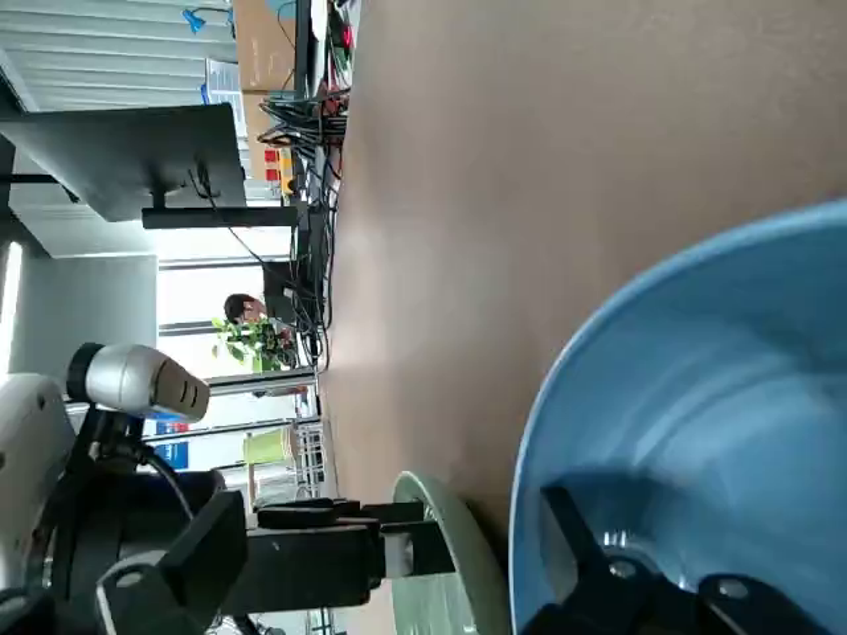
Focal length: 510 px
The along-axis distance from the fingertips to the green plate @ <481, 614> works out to 0.016 m.
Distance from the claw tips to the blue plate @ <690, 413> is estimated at 0.086 m.
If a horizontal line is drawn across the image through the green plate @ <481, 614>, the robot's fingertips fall above it.
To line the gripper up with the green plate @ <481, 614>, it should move 0.028 m right and 0.051 m down.
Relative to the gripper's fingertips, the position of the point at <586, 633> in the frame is lower.
